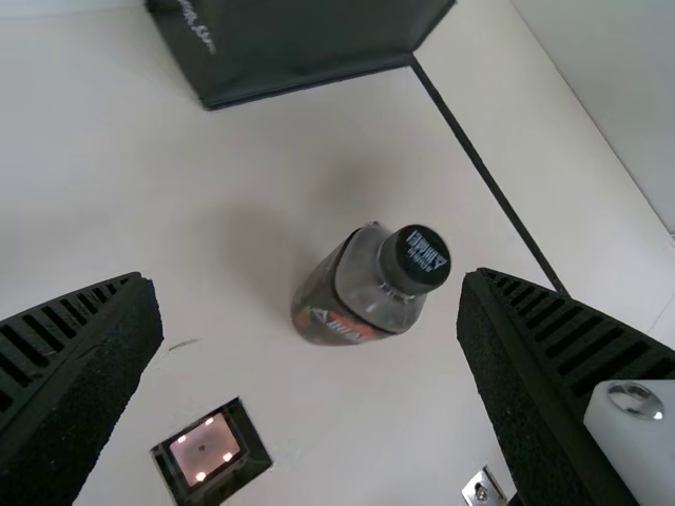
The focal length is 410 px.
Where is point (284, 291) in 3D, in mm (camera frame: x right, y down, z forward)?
(-47, 40, 366)

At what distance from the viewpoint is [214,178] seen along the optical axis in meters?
0.373

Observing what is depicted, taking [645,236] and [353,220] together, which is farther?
[645,236]

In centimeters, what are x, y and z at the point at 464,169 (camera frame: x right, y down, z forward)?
(15.7, -9.5, 50.7)

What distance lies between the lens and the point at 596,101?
25.54 inches

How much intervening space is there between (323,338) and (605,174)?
559mm

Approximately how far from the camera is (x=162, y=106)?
37.6 cm

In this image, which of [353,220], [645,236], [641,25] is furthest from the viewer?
[645,236]

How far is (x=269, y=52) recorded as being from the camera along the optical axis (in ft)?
1.212

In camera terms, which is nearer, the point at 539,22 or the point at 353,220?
the point at 353,220

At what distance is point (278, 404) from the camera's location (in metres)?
0.332

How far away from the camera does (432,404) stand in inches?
15.22

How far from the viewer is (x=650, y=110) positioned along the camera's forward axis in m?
0.599

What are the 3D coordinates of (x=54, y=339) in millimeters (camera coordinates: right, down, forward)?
(-59, 20, 85)

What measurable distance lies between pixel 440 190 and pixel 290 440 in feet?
1.019

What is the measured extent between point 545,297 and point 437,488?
33.6 cm

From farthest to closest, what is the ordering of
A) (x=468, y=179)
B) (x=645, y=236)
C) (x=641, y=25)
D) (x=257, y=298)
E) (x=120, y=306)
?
1. (x=645, y=236)
2. (x=641, y=25)
3. (x=468, y=179)
4. (x=257, y=298)
5. (x=120, y=306)

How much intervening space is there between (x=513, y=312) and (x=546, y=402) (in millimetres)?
26

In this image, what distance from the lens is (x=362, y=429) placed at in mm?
352

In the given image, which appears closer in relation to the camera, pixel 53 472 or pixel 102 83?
pixel 53 472

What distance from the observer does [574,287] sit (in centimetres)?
52.0

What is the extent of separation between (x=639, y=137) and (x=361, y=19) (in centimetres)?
50.0

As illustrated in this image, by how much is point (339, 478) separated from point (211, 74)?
36.1cm
